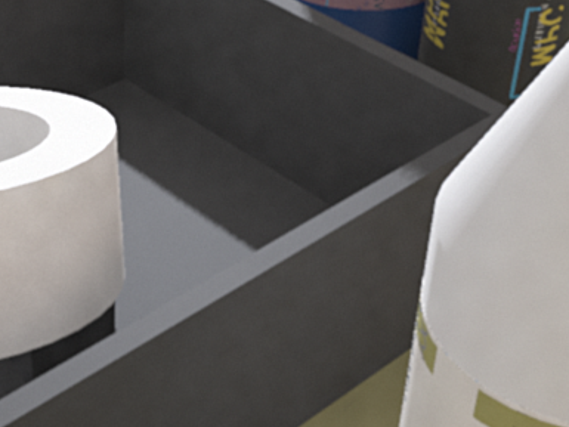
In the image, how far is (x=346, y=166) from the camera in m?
0.48

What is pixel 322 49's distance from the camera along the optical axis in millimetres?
467

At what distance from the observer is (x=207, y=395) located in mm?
362

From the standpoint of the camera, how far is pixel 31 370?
403 mm

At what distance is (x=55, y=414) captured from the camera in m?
0.32

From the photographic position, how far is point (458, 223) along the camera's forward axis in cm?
25.1
